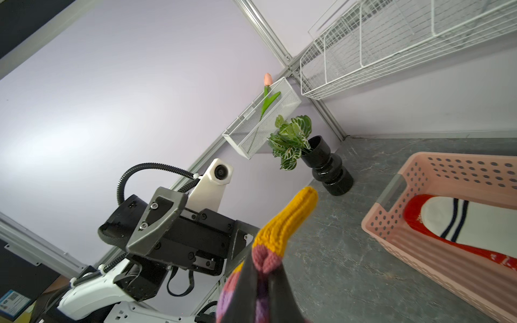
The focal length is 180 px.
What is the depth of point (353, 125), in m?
0.754
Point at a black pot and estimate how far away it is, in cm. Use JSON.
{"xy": [331, 173], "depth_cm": 55.9}
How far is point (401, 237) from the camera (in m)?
0.381
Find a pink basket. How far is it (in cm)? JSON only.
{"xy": [451, 175], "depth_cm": 37.1}
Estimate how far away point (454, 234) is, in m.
0.309
